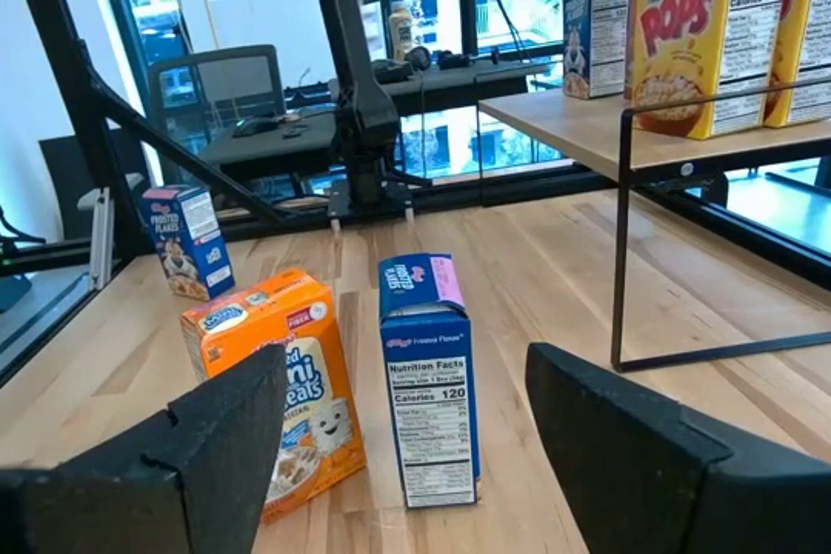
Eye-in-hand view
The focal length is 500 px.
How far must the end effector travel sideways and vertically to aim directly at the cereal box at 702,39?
Move the gripper 19.7 cm right and 8.7 cm up.
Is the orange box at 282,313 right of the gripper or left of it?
My answer: left.
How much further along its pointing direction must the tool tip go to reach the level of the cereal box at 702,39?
Approximately 24.5 cm.
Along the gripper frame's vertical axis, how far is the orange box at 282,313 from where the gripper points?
The gripper's vertical error to the orange box at 282,313, expressed in its own frame, is 5.1 cm down.
